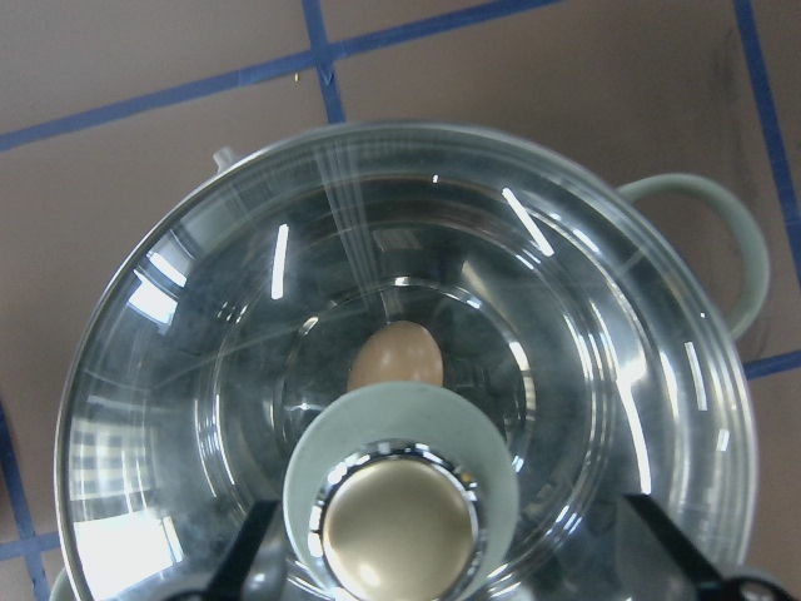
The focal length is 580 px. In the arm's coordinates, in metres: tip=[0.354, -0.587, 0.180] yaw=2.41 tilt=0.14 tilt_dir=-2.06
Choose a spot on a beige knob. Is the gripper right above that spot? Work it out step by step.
Beige knob: at (398, 537)
Going straight down, the gripper lands at: (447, 514)
Error right in the image ≈ -0.012 m
Error up in the image ≈ -0.001 m
Image right, in the arm's axes = (cos(yaw), sin(yaw)) = (cos(2.41), sin(2.41)) = (-0.744, 0.668)
Image up, in the arm's axes = (-sin(yaw), cos(yaw)) = (-0.668, -0.744)
Move = error right × image right + error up × image up = -0.012 × (-0.744, 0.668) + (-0.001) × (-0.668, -0.744) = (0.010, -0.007) m
Goal = tip + move = (0.354, -0.587) + (0.010, -0.007) = (0.364, -0.594) m
Length of the move = √(0.010² + (-0.007)²) = 0.012 m
Lined up (within 0.02 m)? 0.012 < 0.02, so yes
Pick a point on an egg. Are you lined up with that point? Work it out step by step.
Egg: at (402, 353)
Going straight down, the gripper lands at: (447, 514)
Error right in the image ≈ -0.016 m
Error up in the image ≈ 0.039 m
Image right, in the arm's axes = (cos(yaw), sin(yaw)) = (cos(2.41), sin(2.41)) = (-0.744, 0.668)
Image up, in the arm's axes = (-sin(yaw), cos(yaw)) = (-0.668, -0.744)
Move = error right × image right + error up × image up = -0.016 × (-0.744, 0.668) + 0.039 × (-0.668, -0.744) = (-0.014, -0.040) m
Goal = tip + move = (0.354, -0.587) + (-0.014, -0.040) = (0.340, -0.627) m
Length of the move = √((-0.014)² + (-0.040)²) = 0.042 m
Lined up (within 0.02 m)? 0.042 ≥ 0.02, so no
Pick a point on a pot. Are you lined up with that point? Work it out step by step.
Pot: at (577, 334)
Going straight down, the gripper lands at: (447, 514)
Error right in the image ≈ 0.060 m
Error up in the image ≈ 0.047 m
Image right, in the arm's axes = (cos(yaw), sin(yaw)) = (cos(2.41), sin(2.41)) = (-0.744, 0.668)
Image up, in the arm's axes = (-sin(yaw), cos(yaw)) = (-0.668, -0.744)
Move = error right × image right + error up × image up = 0.060 × (-0.744, 0.668) + 0.047 × (-0.668, -0.744) = (-0.076, 0.005) m
Goal = tip + move = (0.354, -0.587) + (-0.076, 0.005) = (0.278, -0.582) m
Length of the move = √((-0.076)² + 0.005²) = 0.076 m
Lined up (within 0.02 m)? 0.076 ≥ 0.02, so no
